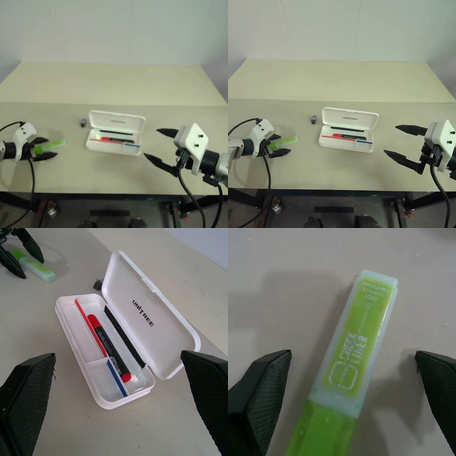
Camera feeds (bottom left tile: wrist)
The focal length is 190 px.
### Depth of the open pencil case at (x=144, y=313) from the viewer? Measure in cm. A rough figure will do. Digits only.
27

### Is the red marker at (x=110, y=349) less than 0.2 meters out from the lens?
no

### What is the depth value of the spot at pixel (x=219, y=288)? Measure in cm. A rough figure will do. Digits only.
52

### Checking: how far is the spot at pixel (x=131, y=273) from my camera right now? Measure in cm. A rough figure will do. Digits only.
28

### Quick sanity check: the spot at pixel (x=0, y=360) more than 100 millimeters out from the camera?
yes

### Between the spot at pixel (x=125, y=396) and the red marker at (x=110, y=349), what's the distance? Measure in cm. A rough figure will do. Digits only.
7

